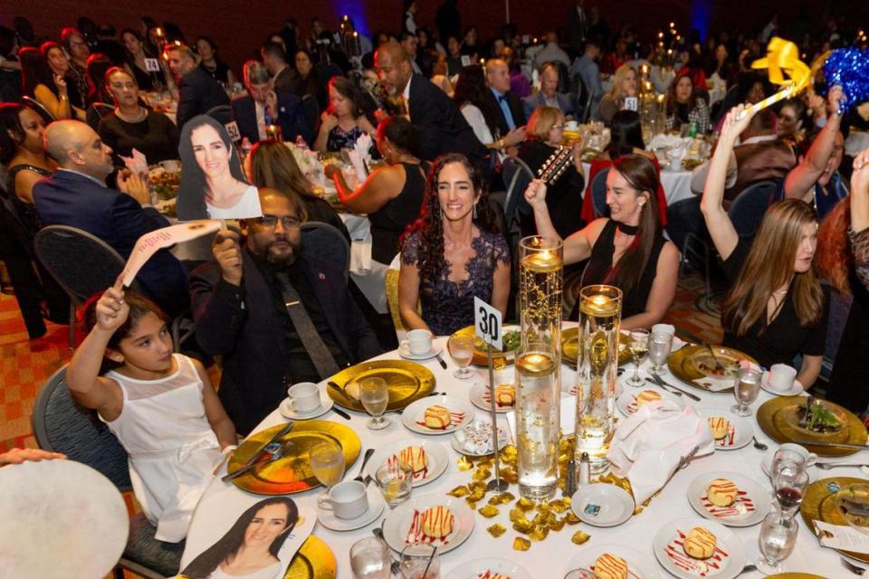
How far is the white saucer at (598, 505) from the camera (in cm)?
150.5
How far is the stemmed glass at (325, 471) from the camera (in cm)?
155.1
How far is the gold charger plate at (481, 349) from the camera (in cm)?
222.5
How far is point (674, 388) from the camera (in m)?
2.03
